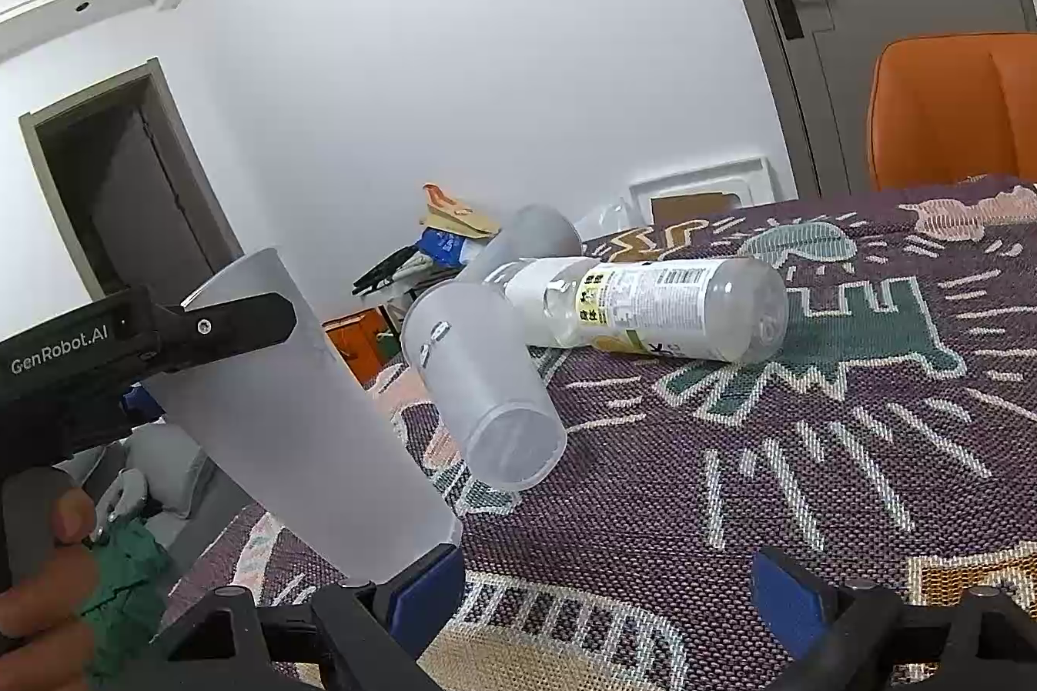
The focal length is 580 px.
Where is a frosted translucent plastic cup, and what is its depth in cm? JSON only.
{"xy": [464, 344], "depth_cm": 33.6}
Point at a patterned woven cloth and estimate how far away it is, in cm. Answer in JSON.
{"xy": [965, 410], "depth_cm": 23.7}
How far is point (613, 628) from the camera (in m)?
0.218
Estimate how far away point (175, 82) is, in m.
1.841
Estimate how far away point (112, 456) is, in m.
1.508
